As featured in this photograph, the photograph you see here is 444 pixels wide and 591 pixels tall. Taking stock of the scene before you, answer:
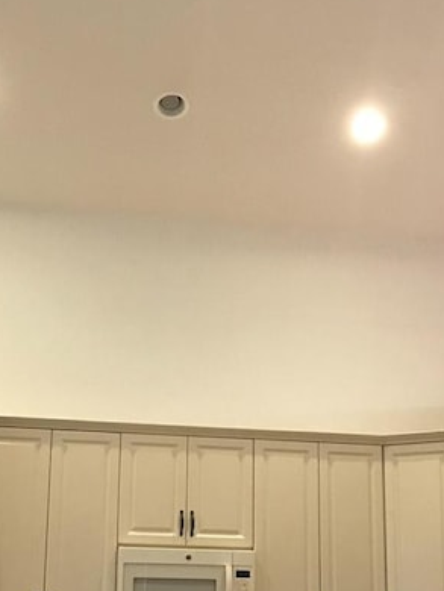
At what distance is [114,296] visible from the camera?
531cm

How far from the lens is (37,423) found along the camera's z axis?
15.5ft

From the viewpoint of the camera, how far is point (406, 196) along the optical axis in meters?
5.23

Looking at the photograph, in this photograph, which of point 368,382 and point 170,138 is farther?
point 368,382

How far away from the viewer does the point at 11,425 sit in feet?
15.4

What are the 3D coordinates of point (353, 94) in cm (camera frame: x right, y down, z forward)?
(56, -85, 436)

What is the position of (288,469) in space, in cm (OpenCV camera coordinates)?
(34, 90, 499)

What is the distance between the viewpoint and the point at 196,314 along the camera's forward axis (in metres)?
5.39

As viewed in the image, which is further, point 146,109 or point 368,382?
point 368,382

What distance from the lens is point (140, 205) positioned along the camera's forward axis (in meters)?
5.30

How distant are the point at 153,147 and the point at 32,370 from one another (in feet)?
4.36

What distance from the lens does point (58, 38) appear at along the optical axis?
3.97 m

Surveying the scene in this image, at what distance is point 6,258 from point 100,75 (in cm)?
140

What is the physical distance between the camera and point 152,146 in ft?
15.5

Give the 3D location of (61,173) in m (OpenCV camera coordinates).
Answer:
(-0.81, -0.61, 4.94)

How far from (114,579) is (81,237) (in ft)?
6.12

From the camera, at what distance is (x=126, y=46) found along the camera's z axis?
402 cm

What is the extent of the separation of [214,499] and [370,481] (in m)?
0.85

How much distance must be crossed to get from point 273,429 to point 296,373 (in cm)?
44

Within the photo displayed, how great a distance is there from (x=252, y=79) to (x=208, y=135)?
0.46 metres
